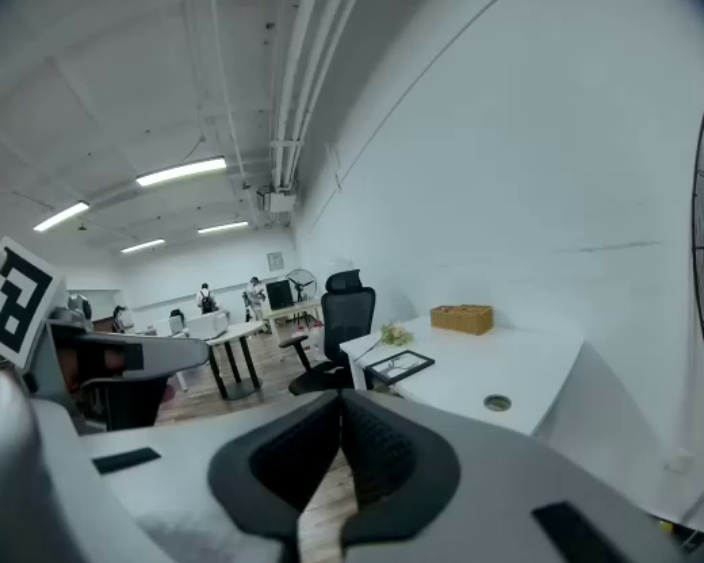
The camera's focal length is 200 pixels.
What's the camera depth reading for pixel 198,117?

About 1.84 m.

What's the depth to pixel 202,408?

I'd say 1.76 m.

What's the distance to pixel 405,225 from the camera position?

The depth is 1.34 m.

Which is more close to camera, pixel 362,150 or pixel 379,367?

Pixel 379,367, I think.

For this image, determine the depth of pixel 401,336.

Pixel 401,336 sits about 0.88 m away.

